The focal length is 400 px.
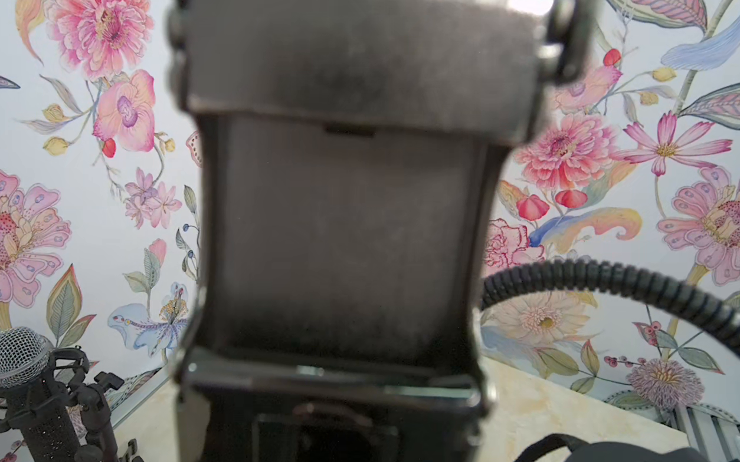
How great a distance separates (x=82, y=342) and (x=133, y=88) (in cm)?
31.3

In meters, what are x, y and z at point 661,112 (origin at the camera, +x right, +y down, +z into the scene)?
(0.367, -0.142, 0.557)

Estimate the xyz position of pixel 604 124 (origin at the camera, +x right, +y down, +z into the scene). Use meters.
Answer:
(0.314, -0.137, 0.584)

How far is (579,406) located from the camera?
2.150 ft

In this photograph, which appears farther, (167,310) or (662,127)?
(167,310)

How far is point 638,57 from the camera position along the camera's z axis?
0.544 meters

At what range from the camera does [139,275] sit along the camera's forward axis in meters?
0.538

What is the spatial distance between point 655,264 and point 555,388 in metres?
0.229

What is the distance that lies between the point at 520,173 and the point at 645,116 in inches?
6.34

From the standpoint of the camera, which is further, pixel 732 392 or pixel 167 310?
pixel 732 392

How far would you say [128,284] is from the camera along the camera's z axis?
52.1 centimetres

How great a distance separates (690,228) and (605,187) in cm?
11.3

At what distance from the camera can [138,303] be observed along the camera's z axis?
1.786 feet

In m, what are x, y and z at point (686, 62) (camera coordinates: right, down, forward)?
(0.377, -0.191, 0.531)

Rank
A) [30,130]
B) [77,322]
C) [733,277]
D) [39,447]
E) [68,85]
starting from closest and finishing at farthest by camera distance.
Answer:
[39,447]
[30,130]
[68,85]
[77,322]
[733,277]

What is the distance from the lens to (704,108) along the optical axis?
0.541 m

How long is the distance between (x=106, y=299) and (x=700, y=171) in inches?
31.22

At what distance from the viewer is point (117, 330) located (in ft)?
1.705

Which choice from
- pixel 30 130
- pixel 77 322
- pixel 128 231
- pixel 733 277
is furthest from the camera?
pixel 733 277

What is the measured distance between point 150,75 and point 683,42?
0.660 metres

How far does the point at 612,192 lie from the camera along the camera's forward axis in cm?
61.2

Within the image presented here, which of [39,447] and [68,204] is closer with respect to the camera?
[39,447]

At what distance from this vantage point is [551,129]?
61.0 cm
